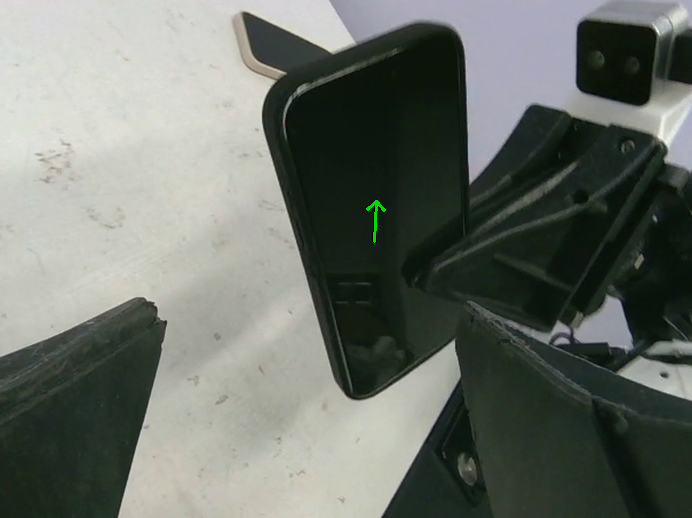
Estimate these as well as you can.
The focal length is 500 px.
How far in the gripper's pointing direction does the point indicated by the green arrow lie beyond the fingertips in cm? 4.3
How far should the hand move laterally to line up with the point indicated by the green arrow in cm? right: 2.4
